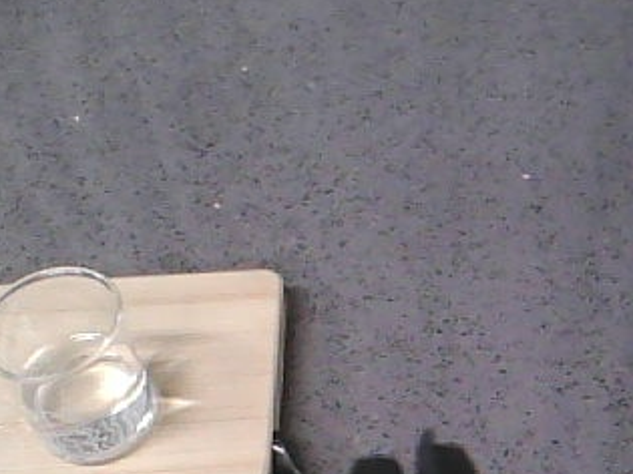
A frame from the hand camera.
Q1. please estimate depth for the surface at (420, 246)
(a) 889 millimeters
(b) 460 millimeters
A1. b

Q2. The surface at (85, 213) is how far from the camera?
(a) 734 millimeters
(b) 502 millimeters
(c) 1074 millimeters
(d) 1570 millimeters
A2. b

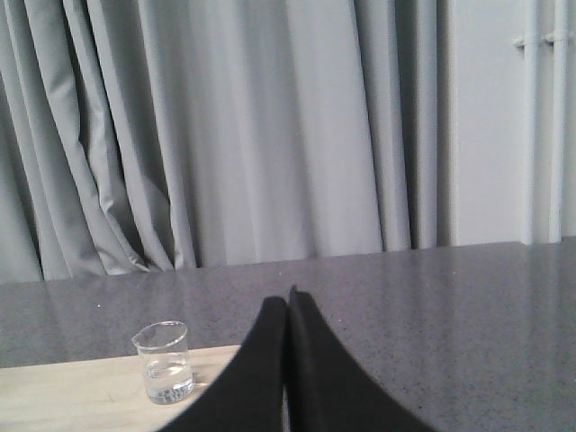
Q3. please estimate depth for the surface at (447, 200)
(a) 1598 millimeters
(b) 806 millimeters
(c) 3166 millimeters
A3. b

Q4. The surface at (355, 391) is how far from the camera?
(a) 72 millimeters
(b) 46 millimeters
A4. a

